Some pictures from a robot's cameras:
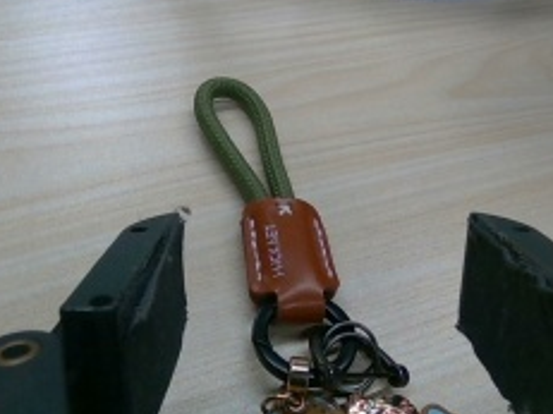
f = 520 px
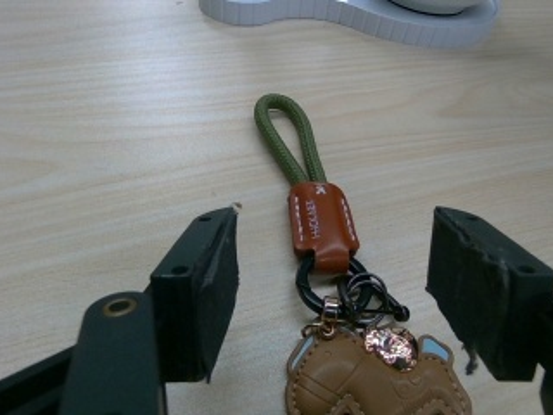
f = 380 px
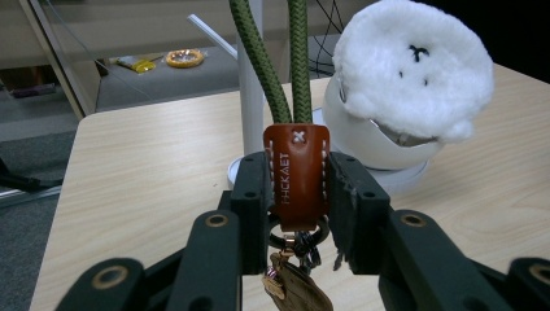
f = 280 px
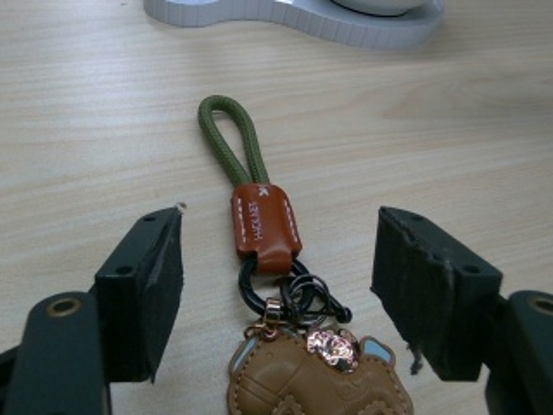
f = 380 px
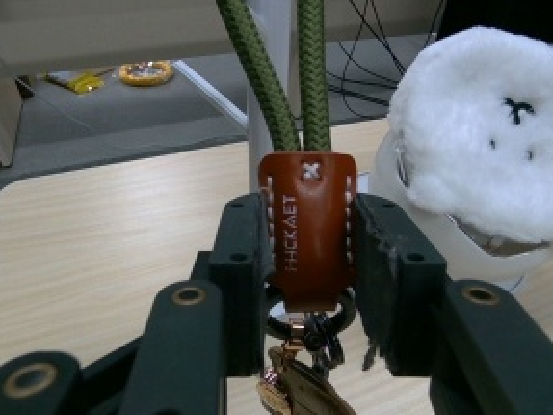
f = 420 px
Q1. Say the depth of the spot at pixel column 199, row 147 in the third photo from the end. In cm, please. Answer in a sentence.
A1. Relative to the camera, the spot at pixel column 199, row 147 in the third photo from the end sits at a depth of 35.7 centimetres.

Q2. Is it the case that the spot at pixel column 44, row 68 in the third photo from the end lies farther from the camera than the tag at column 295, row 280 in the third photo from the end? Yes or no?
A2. yes

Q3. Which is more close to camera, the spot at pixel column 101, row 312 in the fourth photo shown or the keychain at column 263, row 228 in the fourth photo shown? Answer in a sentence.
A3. Between the spot at pixel column 101, row 312 in the fourth photo shown and the keychain at column 263, row 228 in the fourth photo shown, the lens is nearest to the spot at pixel column 101, row 312 in the fourth photo shown.

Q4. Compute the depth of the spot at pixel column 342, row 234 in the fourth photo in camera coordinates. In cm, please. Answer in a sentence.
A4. The distance from the camera to the spot at pixel column 342, row 234 in the fourth photo is 16.2 centimetres.

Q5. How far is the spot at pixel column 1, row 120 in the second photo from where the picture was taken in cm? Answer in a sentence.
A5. By my estimate, the spot at pixel column 1, row 120 in the second photo is 18.0 centimetres from the camera.

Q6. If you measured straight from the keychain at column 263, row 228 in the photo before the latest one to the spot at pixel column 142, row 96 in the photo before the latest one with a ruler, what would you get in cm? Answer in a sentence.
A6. The 3D distance between the keychain at column 263, row 228 in the photo before the latest one and the spot at pixel column 142, row 96 in the photo before the latest one comes to 11.2 centimetres.

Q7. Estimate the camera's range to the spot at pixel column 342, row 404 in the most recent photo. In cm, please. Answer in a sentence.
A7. The distance between the camera and the spot at pixel column 342, row 404 in the most recent photo comes out to 9.4 centimetres.

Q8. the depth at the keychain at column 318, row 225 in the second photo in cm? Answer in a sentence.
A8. The z-distance from the camera to the keychain at column 318, row 225 in the second photo is 14.0 centimetres.

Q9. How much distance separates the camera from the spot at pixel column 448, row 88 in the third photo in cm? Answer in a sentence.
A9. From where the picture was taken, the spot at pixel column 448, row 88 in the third photo is about 26.2 centimetres away.

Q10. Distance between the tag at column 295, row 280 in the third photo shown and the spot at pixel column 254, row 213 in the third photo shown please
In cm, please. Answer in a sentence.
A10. The 3D distance between the tag at column 295, row 280 in the third photo shown and the spot at pixel column 254, row 213 in the third photo shown comes to 3.4 centimetres.

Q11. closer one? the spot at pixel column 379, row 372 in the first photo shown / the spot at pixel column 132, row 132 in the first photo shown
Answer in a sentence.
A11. Between the spot at pixel column 132, row 132 in the first photo shown and the spot at pixel column 379, row 372 in the first photo shown, the nearer to the camera turns out to be the spot at pixel column 379, row 372 in the first photo shown.

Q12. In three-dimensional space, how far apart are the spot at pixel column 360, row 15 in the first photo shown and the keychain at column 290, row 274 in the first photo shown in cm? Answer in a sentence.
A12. Measured in 3D, the distance from the spot at pixel column 360, row 15 in the first photo shown to the keychain at column 290, row 274 in the first photo shown is 17.0 centimetres.

